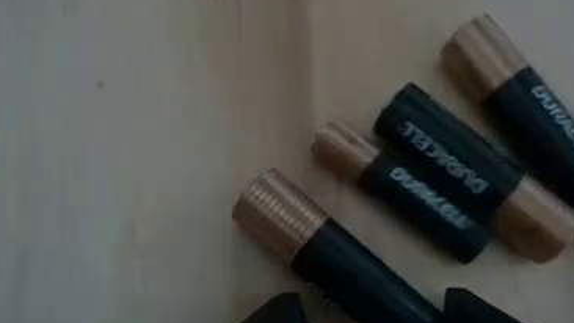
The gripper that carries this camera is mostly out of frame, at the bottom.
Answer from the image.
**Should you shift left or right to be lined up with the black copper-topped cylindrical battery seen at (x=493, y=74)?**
right

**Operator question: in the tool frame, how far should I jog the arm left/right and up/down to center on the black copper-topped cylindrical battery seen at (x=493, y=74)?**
3.0 cm to the right; 4.8 cm up

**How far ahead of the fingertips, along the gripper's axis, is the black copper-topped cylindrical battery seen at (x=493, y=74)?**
approximately 2.3 cm

